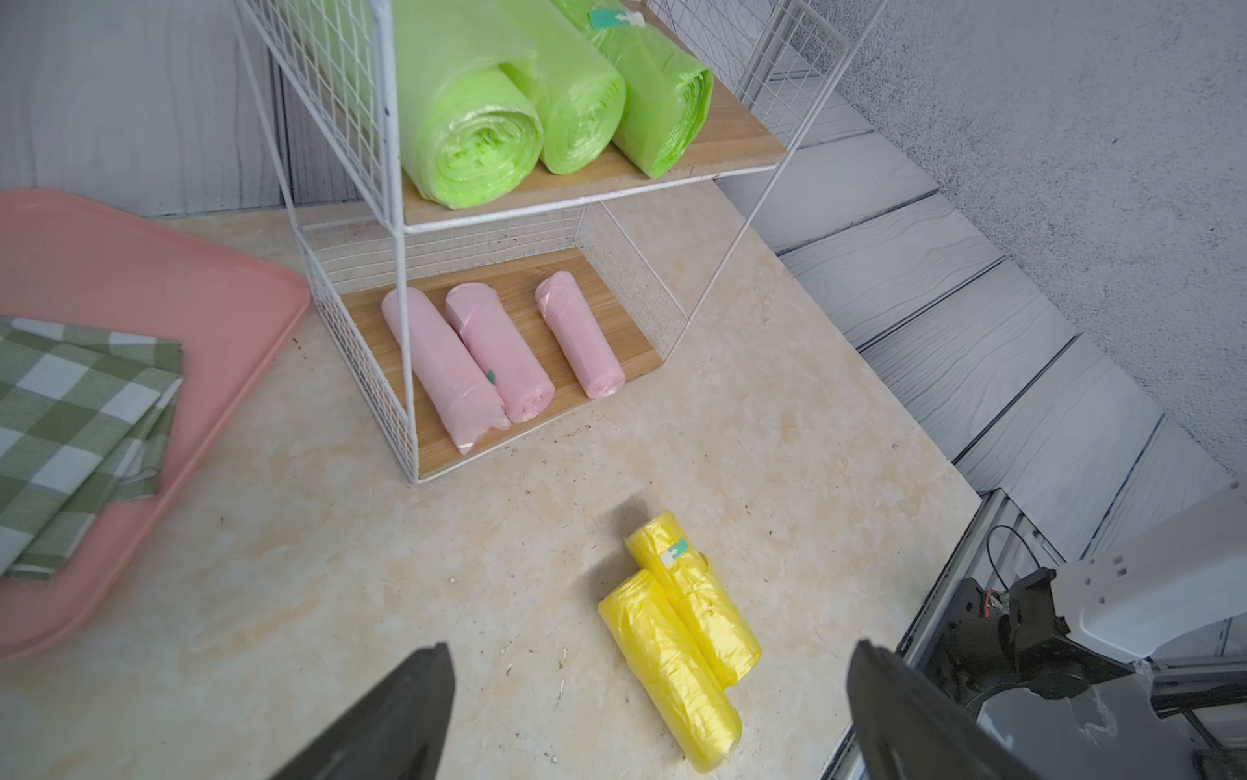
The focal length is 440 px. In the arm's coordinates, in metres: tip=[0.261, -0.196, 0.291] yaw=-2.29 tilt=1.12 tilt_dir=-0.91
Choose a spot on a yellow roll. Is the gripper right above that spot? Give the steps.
Yellow roll: pixel (664, 659)
Spot straight below the gripper: (493, 715)
Error right in the picture ≈ 0.113 m
Error up in the picture ≈ 0.033 m
Picture right, in the arm's axes = (cos(yaw), sin(yaw)) = (cos(-2.29), sin(-2.29)) = (-0.659, -0.752)
Picture up, in the arm's axes = (-sin(yaw), cos(yaw)) = (0.752, -0.659)
Move = error right × picture right + error up × picture up = 0.113 × (-0.659, -0.752) + 0.033 × (0.752, -0.659) = (-0.050, -0.107) m
New position = tip + move = (0.261, -0.196) + (-0.050, -0.107) = (0.211, -0.303) m
Distance to move = √((-0.050)² + (-0.107)²) = 0.118 m
Lined up (within 0.02 m)? 0.118 ≥ 0.02, so no
